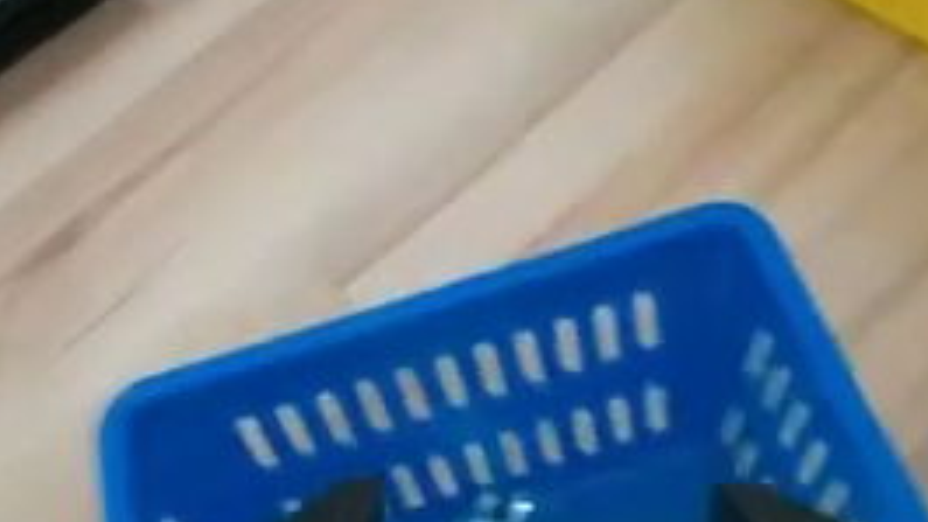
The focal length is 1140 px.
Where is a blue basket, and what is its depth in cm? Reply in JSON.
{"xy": [618, 376], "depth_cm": 20.2}
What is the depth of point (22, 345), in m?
0.263
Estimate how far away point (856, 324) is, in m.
0.232
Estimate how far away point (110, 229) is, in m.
0.277
